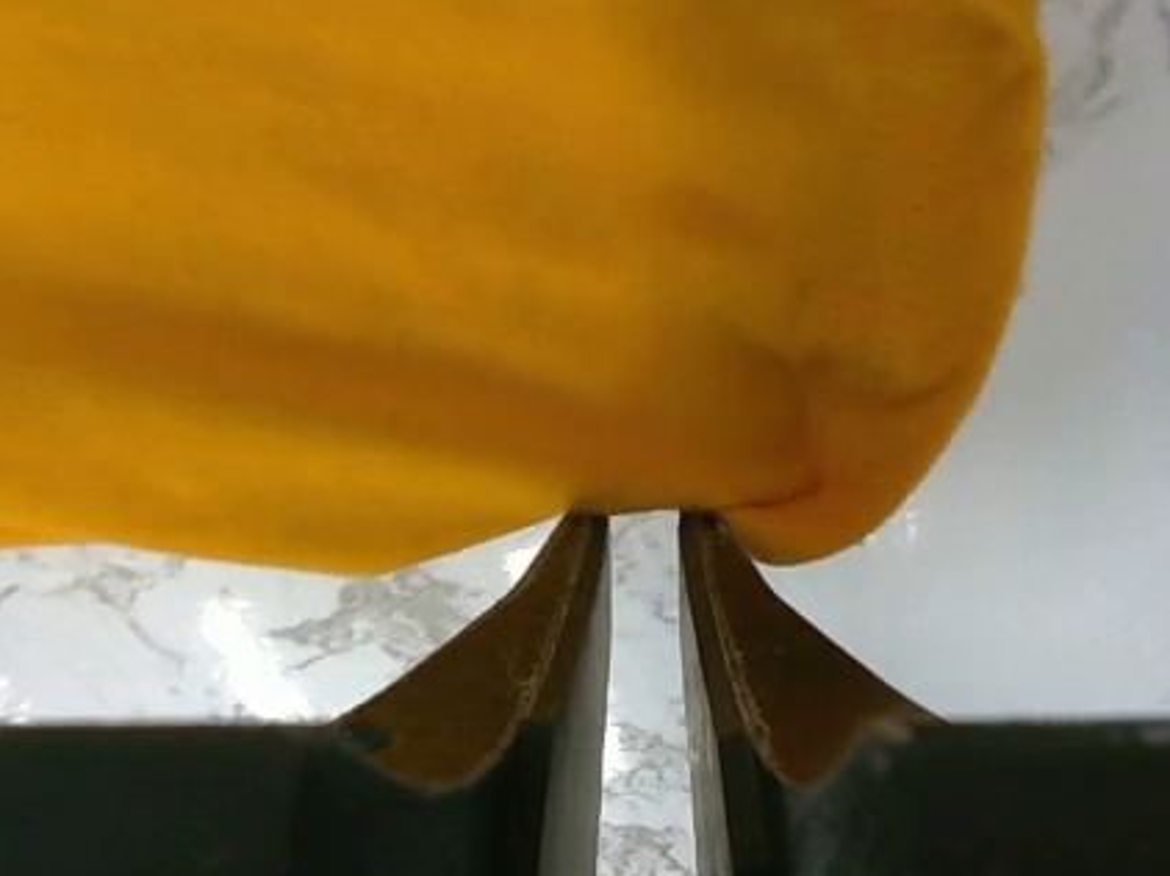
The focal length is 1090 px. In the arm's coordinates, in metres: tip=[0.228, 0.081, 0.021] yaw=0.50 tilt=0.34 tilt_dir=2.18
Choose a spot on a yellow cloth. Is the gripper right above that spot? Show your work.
Yellow cloth: pixel (370, 151)
Where the gripper would land: (643, 518)
Offset right in the image ≈ -0.031 m
Offset up in the image ≈ 0.051 m
Image right, in the arm's axes = (cos(yaw), sin(yaw)) = (cos(0.50), sin(0.50)) = (0.878, 0.479)
Image up, in the arm's axes = (-sin(yaw), cos(yaw)) = (-0.479, 0.878)
Move = offset right · image right + offset up · image up = -0.031 · (0.878, 0.479) + 0.051 · (-0.479, 0.878) = (-0.052, 0.030) m
Target = tip + move = (0.228, 0.081) + (-0.052, 0.030) = (0.176, 0.111) m
Distance to move = √((-0.052)² + 0.030²) = 0.060 m
Lined up (within 0.02 m)? 0.060 ≥ 0.02, so no
